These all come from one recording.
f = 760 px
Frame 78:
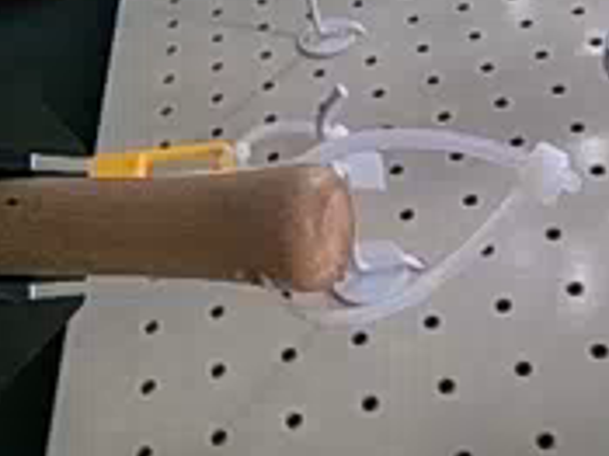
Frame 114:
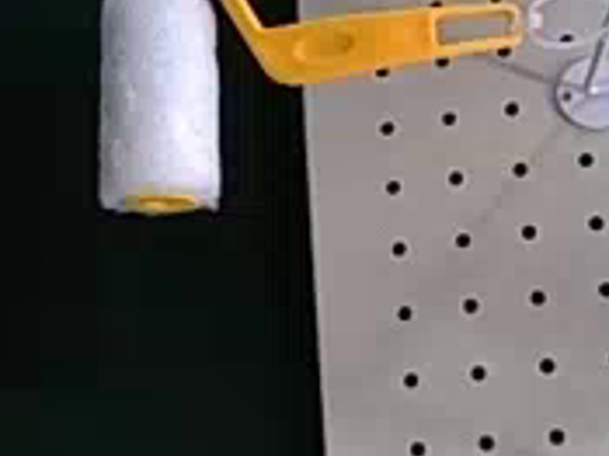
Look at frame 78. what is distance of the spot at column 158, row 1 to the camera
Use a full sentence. Along the camera's viewing axis, the spot at column 158, row 1 is 51.1 cm out.
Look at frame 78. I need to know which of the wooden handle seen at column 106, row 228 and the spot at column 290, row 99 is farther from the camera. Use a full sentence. Of the wooden handle seen at column 106, row 228 and the spot at column 290, row 99, the more remote from the camera is the spot at column 290, row 99.
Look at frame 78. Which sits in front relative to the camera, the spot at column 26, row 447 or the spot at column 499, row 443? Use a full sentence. Of the spot at column 499, row 443 and the spot at column 26, row 447, the one nearer the lens is the spot at column 499, row 443.
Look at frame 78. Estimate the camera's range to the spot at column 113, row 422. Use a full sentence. Looking through the camera, the spot at column 113, row 422 is about 30.3 cm away.
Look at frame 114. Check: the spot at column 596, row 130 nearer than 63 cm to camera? yes
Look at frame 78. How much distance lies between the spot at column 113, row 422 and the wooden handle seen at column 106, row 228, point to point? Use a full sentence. The spot at column 113, row 422 and the wooden handle seen at column 106, row 228 are 21.0 cm apart.
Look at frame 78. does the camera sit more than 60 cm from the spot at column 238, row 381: no
